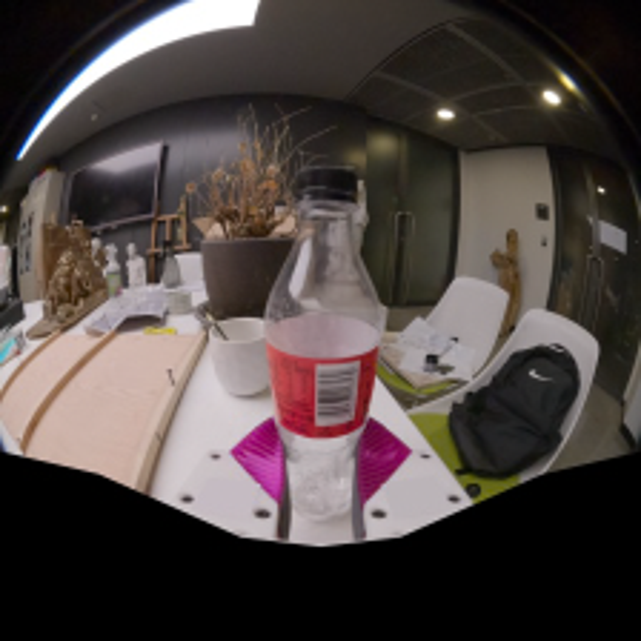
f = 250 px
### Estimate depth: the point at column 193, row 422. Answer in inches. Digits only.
10.3

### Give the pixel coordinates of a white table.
column 216, row 444

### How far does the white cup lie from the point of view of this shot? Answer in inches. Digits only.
11.5

